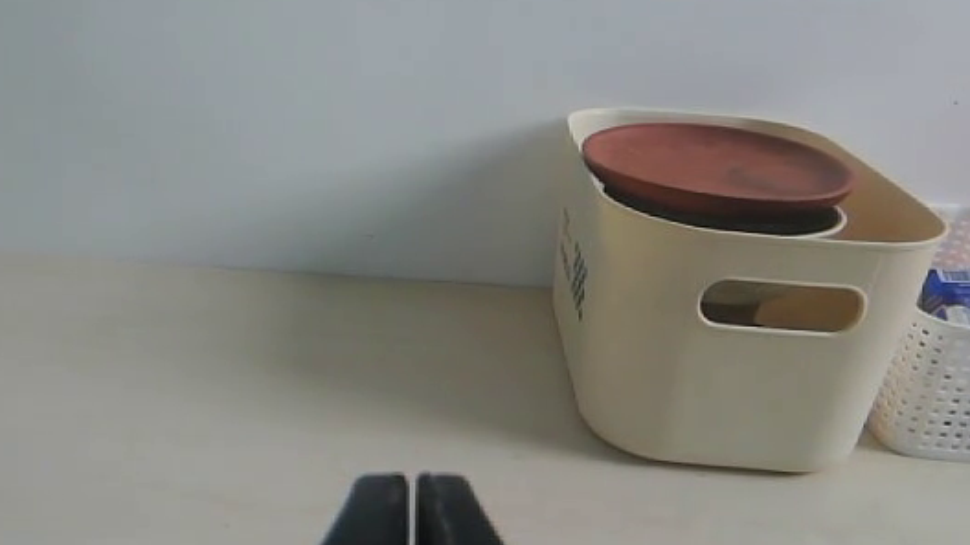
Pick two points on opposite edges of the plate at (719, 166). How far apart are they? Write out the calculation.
True size ≈ 14.3 cm
Edge pixels: (587, 165), (852, 175)
Apparent size = √((852 - 587)² + (175 - 165)²) = 265 px
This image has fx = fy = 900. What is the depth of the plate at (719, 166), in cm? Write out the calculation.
Distance = focal length · true size / apparent size = 900 · 14.3 / 265 = 48.6 cm
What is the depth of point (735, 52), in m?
0.579
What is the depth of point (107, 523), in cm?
41.8
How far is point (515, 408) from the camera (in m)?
0.529
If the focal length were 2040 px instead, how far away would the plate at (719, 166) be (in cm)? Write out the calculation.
Distance = focal length · true size / apparent size = 2040 · 14.3 / 265 = 110.1 cm
